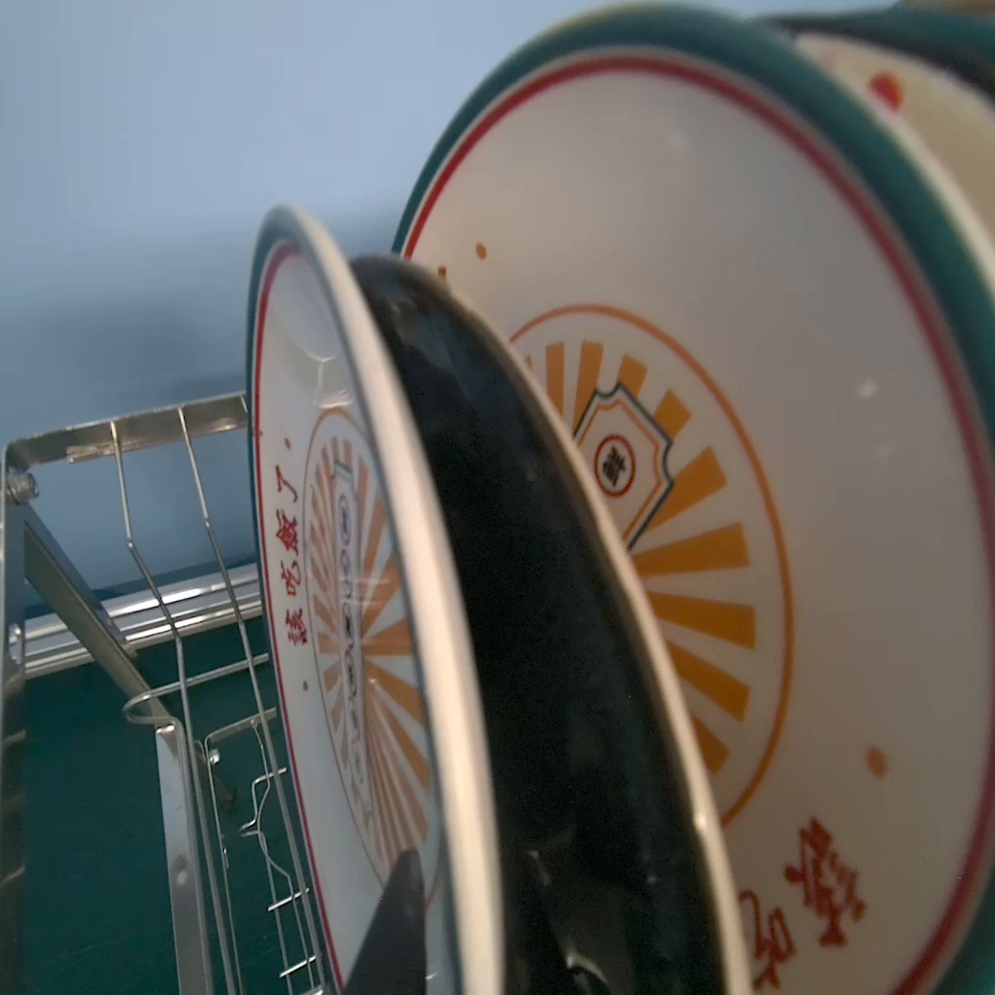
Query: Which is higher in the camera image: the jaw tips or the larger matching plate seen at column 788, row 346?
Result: The larger matching plate seen at column 788, row 346.
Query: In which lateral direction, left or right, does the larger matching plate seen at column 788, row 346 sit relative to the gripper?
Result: Right.
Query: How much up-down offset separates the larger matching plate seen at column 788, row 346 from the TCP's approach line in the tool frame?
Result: 7.5 cm up.
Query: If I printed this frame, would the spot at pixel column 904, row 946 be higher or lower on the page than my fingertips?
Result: Lower.
